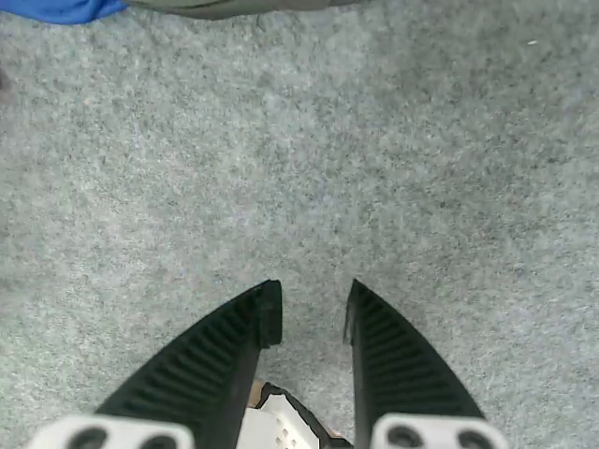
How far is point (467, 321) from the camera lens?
0.245 metres

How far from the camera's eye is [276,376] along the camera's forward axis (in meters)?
0.267

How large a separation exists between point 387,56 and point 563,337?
194 millimetres

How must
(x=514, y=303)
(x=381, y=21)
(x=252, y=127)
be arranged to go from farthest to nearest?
(x=514, y=303) → (x=252, y=127) → (x=381, y=21)

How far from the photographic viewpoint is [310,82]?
7.64 inches

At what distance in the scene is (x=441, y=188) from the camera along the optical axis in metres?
0.213

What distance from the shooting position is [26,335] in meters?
0.257

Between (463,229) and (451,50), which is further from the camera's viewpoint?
(463,229)

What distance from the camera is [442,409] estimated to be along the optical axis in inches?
3.22

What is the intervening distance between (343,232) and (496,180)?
0.081 metres

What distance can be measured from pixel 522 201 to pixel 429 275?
6.1 cm

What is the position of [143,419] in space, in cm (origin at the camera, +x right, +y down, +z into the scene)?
(-3.0, 3.5, 7.7)

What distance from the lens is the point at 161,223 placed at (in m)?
0.225

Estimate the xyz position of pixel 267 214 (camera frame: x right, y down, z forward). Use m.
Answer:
(-0.022, -0.005, 0.221)

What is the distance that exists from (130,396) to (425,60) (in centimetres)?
17.4

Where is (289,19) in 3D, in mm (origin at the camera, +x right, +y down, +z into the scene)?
(-8, -89, 184)

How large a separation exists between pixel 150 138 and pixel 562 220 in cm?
21.3

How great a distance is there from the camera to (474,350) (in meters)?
0.253

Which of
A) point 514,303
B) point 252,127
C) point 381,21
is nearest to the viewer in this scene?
point 381,21

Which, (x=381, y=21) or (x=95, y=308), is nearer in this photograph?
(x=381, y=21)

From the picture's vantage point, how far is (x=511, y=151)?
20.6 centimetres

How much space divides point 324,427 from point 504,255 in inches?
6.46
